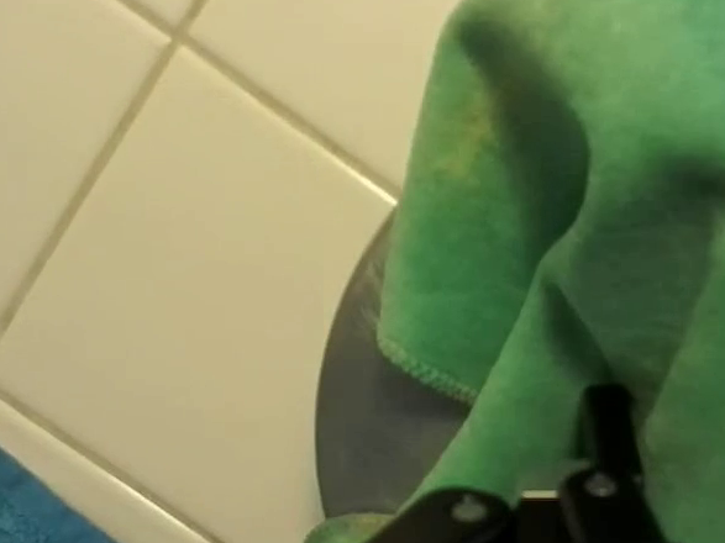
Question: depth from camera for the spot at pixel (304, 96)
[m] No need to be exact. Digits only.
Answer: 0.25

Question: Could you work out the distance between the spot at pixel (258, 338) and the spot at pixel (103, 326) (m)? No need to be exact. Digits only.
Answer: 0.04

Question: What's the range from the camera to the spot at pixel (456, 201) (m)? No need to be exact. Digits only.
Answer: 0.18

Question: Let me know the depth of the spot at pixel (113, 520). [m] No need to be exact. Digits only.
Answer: 0.27

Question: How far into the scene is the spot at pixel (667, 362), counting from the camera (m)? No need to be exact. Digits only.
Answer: 0.14

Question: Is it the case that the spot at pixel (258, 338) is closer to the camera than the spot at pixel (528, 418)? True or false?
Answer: false

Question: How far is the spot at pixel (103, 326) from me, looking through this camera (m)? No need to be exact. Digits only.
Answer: 0.27

